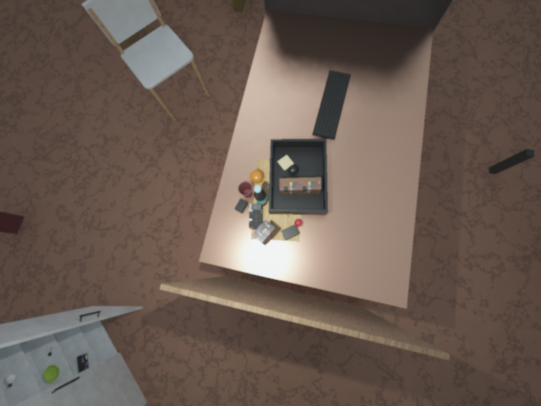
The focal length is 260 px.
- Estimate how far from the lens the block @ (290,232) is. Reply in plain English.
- Maybe 1.34 m.
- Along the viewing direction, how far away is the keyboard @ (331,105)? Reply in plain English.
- 1.52 m, roughly.
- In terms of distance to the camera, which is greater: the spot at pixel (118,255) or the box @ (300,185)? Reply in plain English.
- I'd go with the spot at pixel (118,255).
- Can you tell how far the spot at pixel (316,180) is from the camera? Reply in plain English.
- It's about 1.35 m away.
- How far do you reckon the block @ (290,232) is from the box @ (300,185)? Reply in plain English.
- Around 0.24 m, point to point.
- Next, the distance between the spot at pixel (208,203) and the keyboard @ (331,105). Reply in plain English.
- Just about 1.23 m.
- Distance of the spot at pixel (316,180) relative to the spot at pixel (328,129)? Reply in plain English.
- Estimated: 0.34 m.
